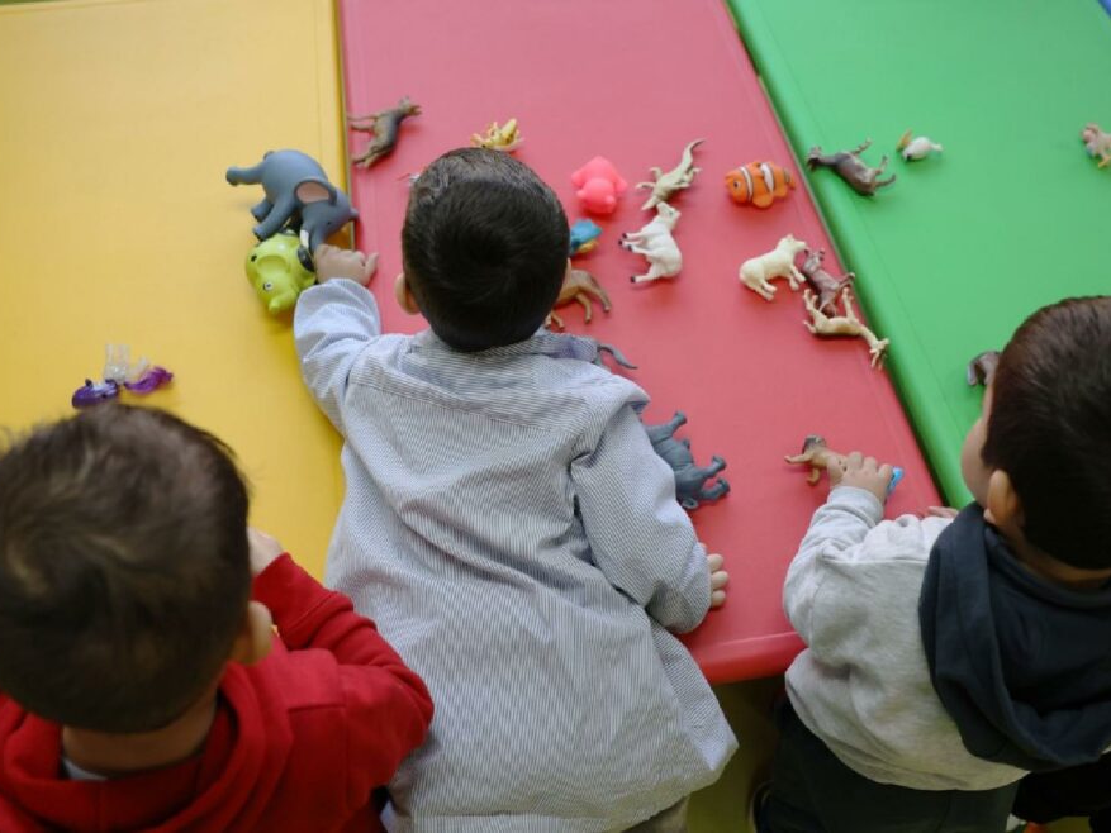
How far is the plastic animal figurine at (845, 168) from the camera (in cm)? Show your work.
Opposite edges: (813, 146), (886, 186)
Actual size ≈ 12.1 cm
Size in the image = √((886 - 813)² + (186 - 146)²) = 83 px
Focal length ≈ 970 px
Depth = focal length · actual size / size in the image = 970 · 12.1 / 83 = 141.4 cm
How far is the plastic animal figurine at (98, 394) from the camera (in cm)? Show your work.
Opposite edges: (70, 399), (120, 386)
Actual size ≈ 6.1 cm
Size in the image = √((120 - 70)² + (399 - 386)²) = 52 px
Depth = focal length · actual size / size in the image = 970 · 6.1 / 52 = 113.8 cm
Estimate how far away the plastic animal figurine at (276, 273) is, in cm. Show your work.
Opposite edges: (257, 243), (290, 311)
Actual size ≈ 9.7 cm
Size in the image = √((290 - 257)² + (311 - 243)²) = 76 px
Depth = focal length · actual size / size in the image = 970 · 9.7 / 76 = 123.8 cm
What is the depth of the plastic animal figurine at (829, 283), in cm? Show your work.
Opposite edges: (805, 251), (851, 286)
Actual size ≈ 7.8 cm
Size in the image = √((851 - 805)² + (286 - 251)²) = 58 px
Depth = focal length · actual size / size in the image = 970 · 7.8 / 58 = 130.4 cm
